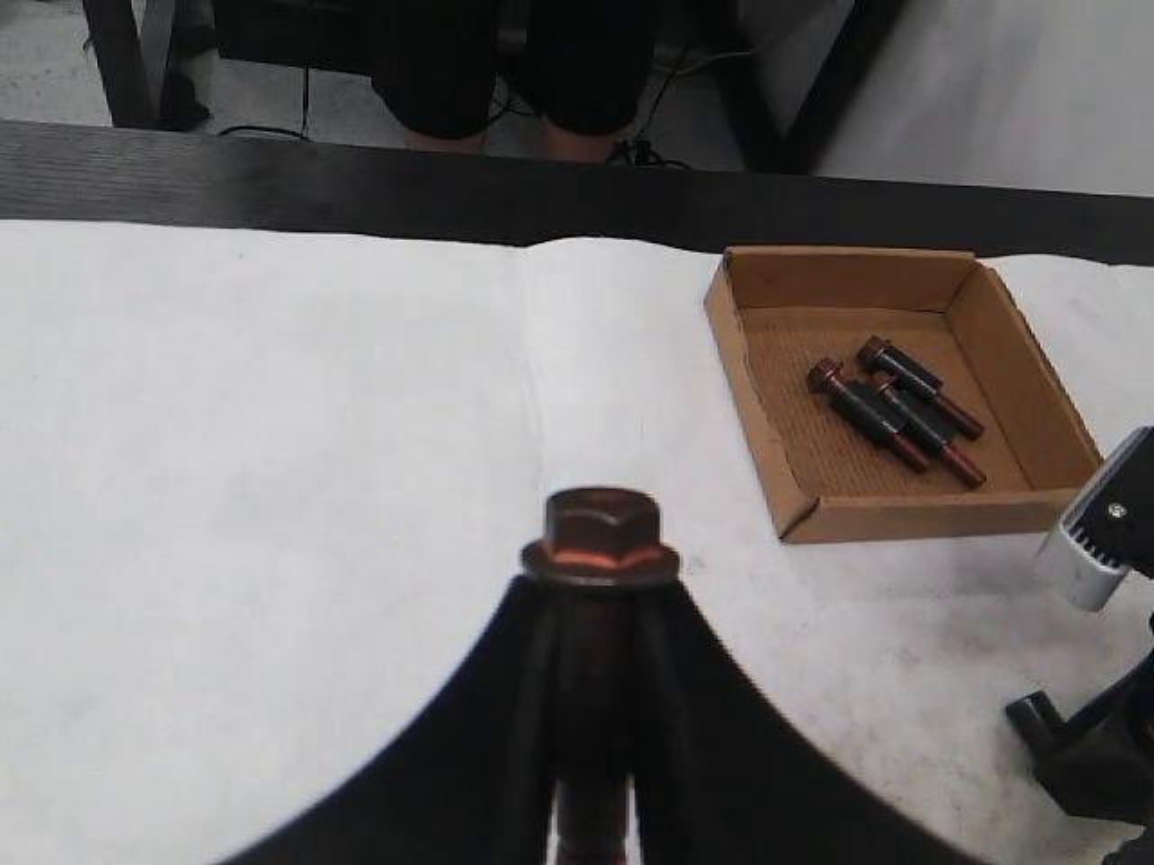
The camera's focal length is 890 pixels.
The depth of the cardboard box is 50 centimeters.
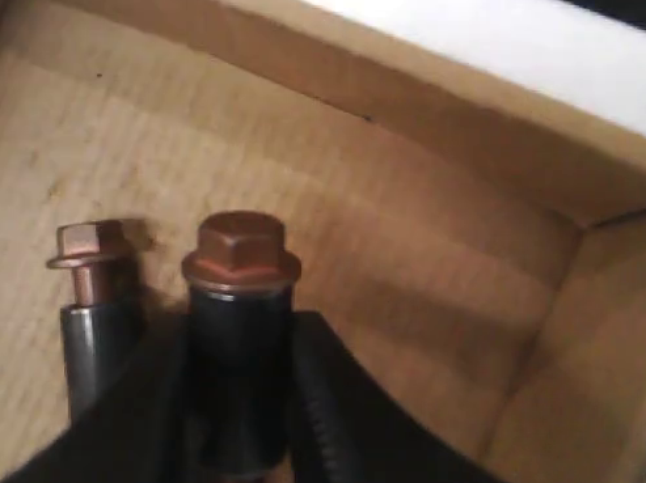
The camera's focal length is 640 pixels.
The depth of the box is 17 centimeters.
